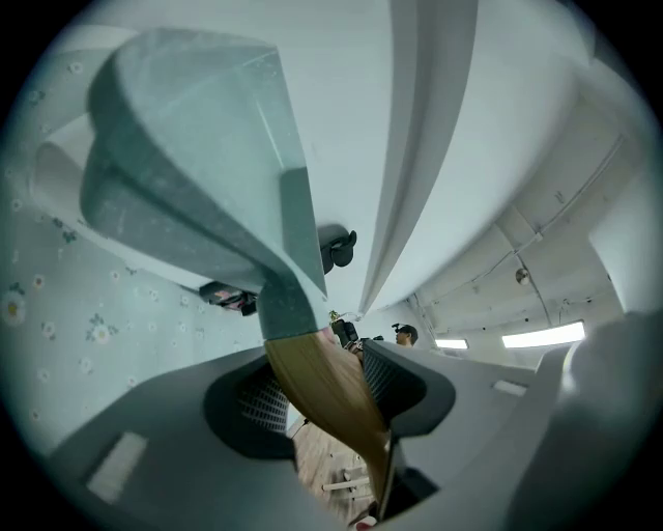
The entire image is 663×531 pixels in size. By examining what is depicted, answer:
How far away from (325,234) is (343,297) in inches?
60.72

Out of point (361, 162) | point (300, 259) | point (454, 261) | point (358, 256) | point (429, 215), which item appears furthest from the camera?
point (454, 261)

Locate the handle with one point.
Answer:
(316, 379)

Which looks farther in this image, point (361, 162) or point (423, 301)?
point (423, 301)

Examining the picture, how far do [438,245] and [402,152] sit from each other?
3.397ft

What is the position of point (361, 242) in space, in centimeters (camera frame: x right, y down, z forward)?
(21.4, -16.3, 107.8)

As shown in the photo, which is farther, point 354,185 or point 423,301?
point 423,301

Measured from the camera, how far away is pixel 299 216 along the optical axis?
0.537 feet

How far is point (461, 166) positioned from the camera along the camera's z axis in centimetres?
48.0

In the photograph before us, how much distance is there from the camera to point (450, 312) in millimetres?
2959

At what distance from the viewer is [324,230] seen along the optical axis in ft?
2.745

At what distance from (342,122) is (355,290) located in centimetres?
202.6

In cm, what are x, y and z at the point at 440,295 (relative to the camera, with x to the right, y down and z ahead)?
(251.5, 67.8, 310.7)

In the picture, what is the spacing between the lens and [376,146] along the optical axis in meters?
0.497

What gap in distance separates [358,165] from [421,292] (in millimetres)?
4198

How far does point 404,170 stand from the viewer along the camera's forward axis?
0.635 metres

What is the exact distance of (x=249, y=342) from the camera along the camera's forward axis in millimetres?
248

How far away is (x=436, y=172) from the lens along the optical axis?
49.6 cm
